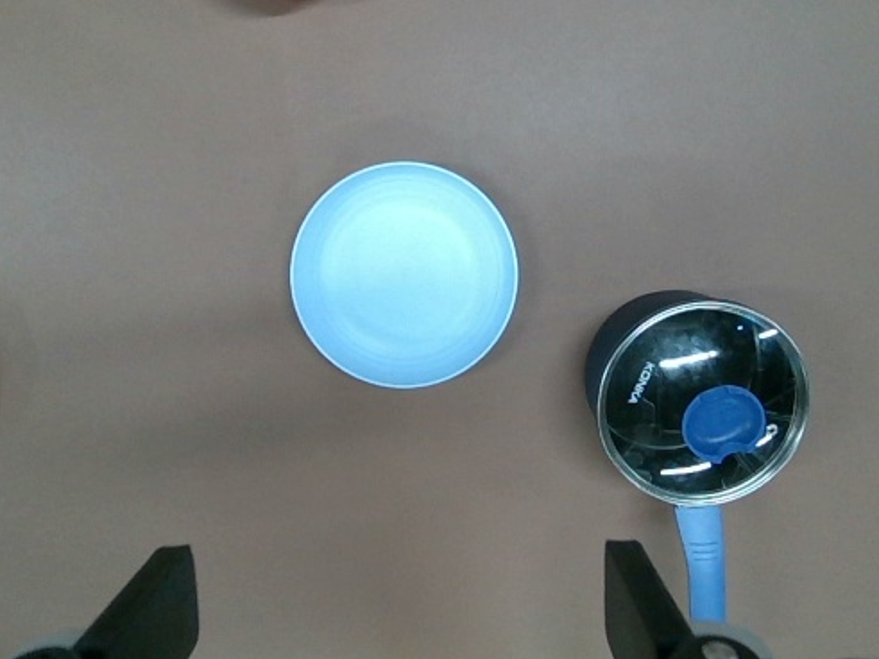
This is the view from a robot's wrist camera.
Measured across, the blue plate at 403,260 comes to 200mm.
